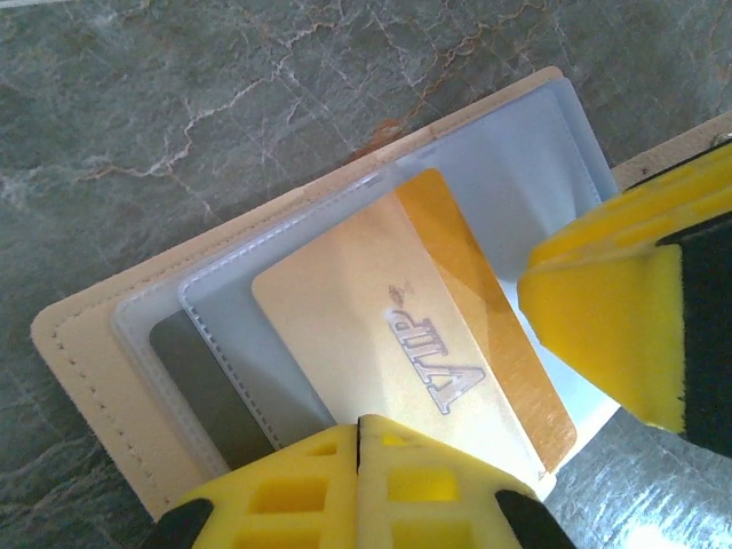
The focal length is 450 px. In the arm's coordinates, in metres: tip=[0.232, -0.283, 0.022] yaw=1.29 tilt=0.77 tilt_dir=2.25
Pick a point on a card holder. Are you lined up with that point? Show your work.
Card holder: at (86, 355)
Spot straight below the gripper: (341, 432)
Offset right in the image ≈ -0.051 m
Offset up in the image ≈ 0.019 m
Image right, in the arm's axes = (cos(yaw), sin(yaw)) = (cos(1.29), sin(1.29)) = (0.277, 0.961)
Image up, in the arm's axes = (-sin(yaw), cos(yaw)) = (-0.961, 0.277)
Move = offset right * image right + offset up * image up = -0.051 * (0.277, 0.961) + 0.019 * (-0.961, 0.277) = (-0.032, -0.044) m
New position = tip + move = (0.232, -0.283) + (-0.032, -0.044) = (0.200, -0.327) m
Distance to move = sqrt((-0.032)^2 + (-0.044)^2) = 0.054 m
Lined up (within 0.02 m)? 0.054 >= 0.02, so no
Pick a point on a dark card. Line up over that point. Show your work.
Dark card: at (200, 372)
Spot straight below the gripper: (341, 432)
Offset right in the image ≈ -0.032 m
Offset up in the image ≈ 0.015 m
Image right, in the arm's axes = (cos(yaw), sin(yaw)) = (cos(1.29), sin(1.29)) = (0.277, 0.961)
Image up, in the arm's axes = (-sin(yaw), cos(yaw)) = (-0.961, 0.277)
Move = offset right * image right + offset up * image up = -0.032 * (0.277, 0.961) + 0.015 * (-0.961, 0.277) = (-0.023, -0.027) m
New position = tip + move = (0.232, -0.283) + (-0.023, -0.027) = (0.209, -0.310) m
Distance to move = sqrt((-0.023)^2 + (-0.027)^2) = 0.035 m
Lined up before the move (within 0.02 m)? 0.035 >= 0.02, so no
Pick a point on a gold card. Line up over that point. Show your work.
Gold card: at (378, 297)
Spot straight below the gripper: (341, 432)
Offset right in the image ≈ 0.007 m
Offset up in the image ≈ 0.031 m
Image right, in the arm's axes = (cos(yaw), sin(yaw)) = (cos(1.29), sin(1.29)) = (0.277, 0.961)
Image up, in the arm's axes = (-sin(yaw), cos(yaw)) = (-0.961, 0.277)
Move = offset right * image right + offset up * image up = 0.007 * (0.277, 0.961) + 0.031 * (-0.961, 0.277) = (-0.028, 0.015) m
New position = tip + move = (0.232, -0.283) + (-0.028, 0.015) = (0.204, -0.268) m
Distance to move = sqrt((-0.028)^2 + 0.015^2) = 0.032 m
Lined up before the move (within 0.02 m)? 0.032 >= 0.02, so no
